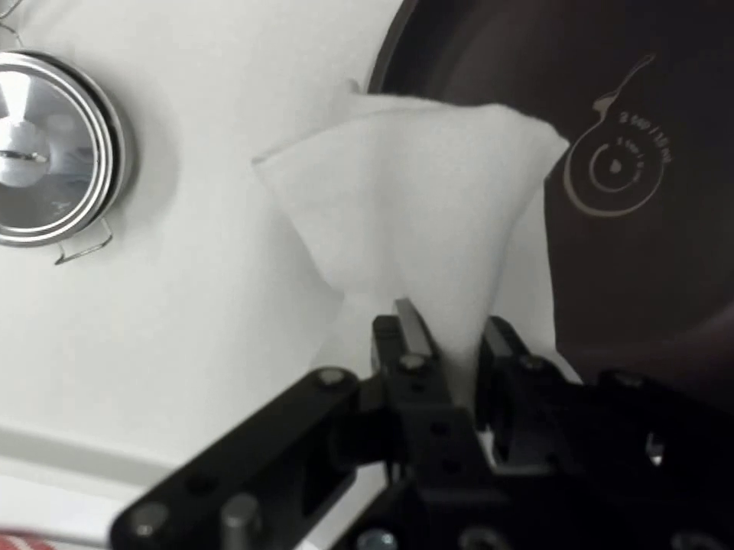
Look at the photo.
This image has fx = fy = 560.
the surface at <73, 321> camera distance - 35.3 cm
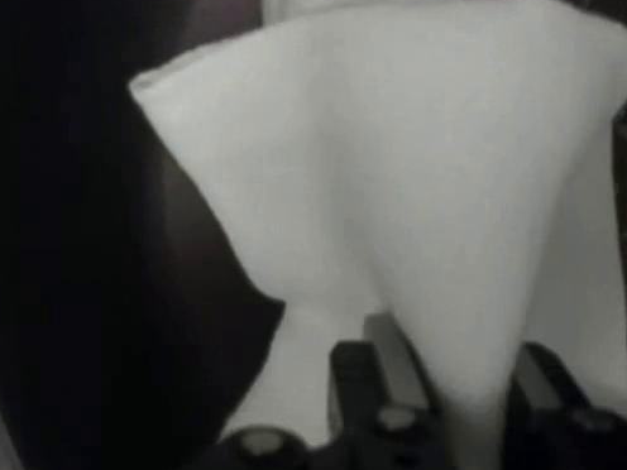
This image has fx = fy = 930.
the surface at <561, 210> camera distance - 15.8 cm
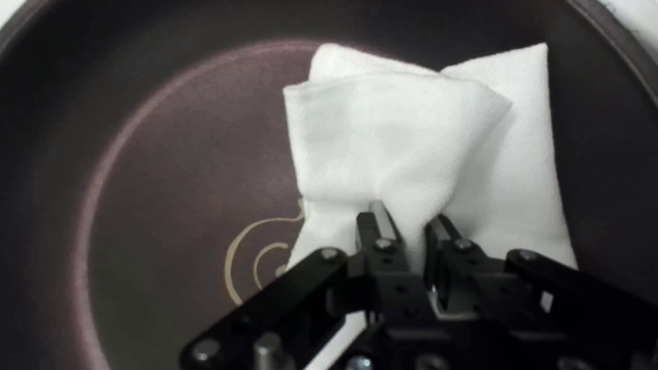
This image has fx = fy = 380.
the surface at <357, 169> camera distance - 16.0 cm
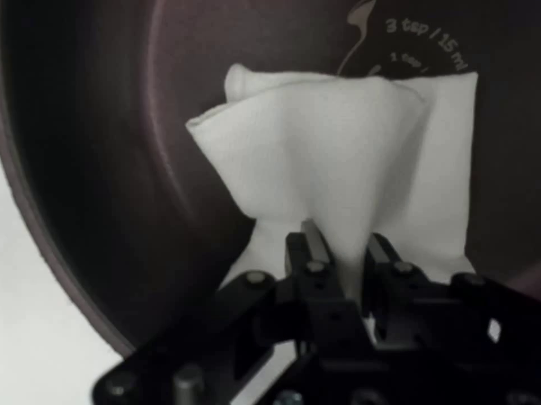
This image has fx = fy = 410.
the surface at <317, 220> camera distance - 15.6 cm
